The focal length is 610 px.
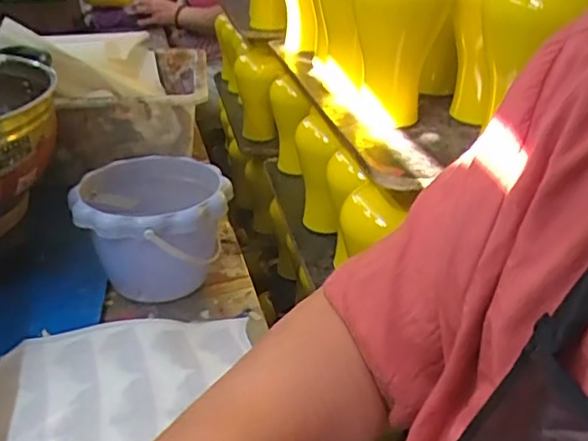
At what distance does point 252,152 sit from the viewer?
4.665 ft

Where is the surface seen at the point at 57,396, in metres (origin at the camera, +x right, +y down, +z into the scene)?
(-0.199, 0.148, 0.512)

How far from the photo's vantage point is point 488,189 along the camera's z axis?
0.872 ft

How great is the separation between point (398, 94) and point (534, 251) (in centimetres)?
45.1

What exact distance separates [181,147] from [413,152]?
1.432 feet

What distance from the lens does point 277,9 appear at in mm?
1248

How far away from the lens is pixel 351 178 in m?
0.789

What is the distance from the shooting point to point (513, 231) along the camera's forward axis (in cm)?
25.7

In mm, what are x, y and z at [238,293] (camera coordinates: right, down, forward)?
(-60, 80, 662)

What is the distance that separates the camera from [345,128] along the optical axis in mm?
695

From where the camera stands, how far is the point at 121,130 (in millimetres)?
855

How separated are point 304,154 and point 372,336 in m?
0.584

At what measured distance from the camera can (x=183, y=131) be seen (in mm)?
903

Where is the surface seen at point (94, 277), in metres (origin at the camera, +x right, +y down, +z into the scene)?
(-0.224, 0.064, 0.683)

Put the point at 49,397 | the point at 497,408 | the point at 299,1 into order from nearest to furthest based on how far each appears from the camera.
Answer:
the point at 497,408, the point at 49,397, the point at 299,1

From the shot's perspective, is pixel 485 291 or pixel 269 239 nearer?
pixel 485 291

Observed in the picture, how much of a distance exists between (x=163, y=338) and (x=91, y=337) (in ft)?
0.219

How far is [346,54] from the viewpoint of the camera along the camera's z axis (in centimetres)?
80.1

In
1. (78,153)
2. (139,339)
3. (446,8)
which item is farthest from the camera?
(78,153)

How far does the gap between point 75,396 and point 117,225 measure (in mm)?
154

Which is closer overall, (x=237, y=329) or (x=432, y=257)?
(x=432, y=257)

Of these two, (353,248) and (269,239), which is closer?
(353,248)

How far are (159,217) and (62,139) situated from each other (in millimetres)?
354
